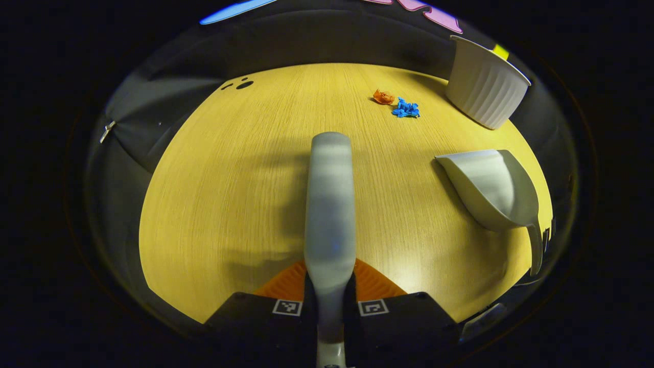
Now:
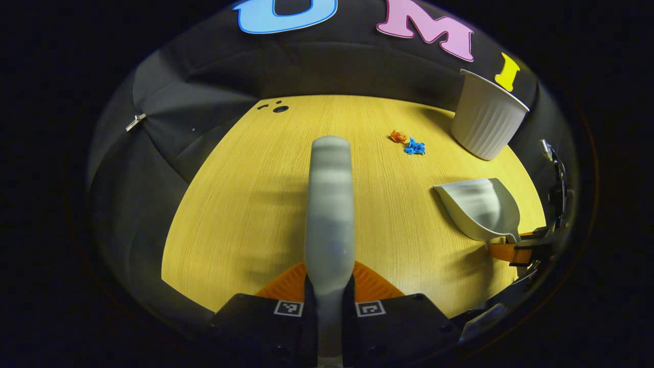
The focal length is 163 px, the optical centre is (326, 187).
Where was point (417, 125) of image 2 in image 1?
[405, 87]
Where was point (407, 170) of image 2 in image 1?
[399, 136]
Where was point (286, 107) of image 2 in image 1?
[251, 82]
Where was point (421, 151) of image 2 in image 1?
[414, 113]
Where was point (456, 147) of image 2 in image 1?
[455, 112]
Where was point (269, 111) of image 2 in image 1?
[232, 89]
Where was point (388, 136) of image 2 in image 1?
[370, 97]
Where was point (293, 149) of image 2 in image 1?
[250, 124]
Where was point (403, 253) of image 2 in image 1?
[401, 256]
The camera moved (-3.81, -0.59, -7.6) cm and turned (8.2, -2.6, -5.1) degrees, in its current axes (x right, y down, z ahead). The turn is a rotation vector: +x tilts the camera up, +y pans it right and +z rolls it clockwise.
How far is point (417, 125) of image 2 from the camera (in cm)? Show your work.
Same point in image 1: (405, 87)
Lens distortion: too large to triangulate
Estimated depth ~ 39.7 cm
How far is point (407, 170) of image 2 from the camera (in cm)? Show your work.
Same point in image 1: (399, 136)
Lens distortion: too large to triangulate
Estimated depth ~ 29.1 cm
